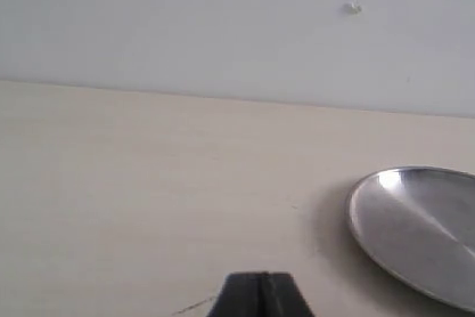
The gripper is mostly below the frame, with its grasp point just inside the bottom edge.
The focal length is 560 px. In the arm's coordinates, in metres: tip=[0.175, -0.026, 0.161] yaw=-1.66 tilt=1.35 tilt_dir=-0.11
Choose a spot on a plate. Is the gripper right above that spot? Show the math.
Plate: pixel (469, 241)
Where the gripper would land: below the picture
Offset right in the picture ≈ 0.200 m
Offset up in the picture ≈ 0.282 m
Picture right, in the arm's axes = (cos(yaw), sin(yaw)) = (cos(-1.66), sin(-1.66)) = (-0.089, -0.996)
Picture up, in the arm's axes = (-sin(yaw), cos(yaw)) = (0.996, -0.089)
Move = offset right · picture right + offset up · picture up = 0.200 · (-0.089, -0.996) + 0.282 · (0.996, -0.089) = (0.263, -0.224) m
New position = tip + move = (0.175, -0.026) + (0.263, -0.224) = (0.438, -0.250) m
Distance to move = √(0.263² + (-0.224)²) = 0.345 m
Lined up (within 0.02 m)? 0.345 ≥ 0.02, so no
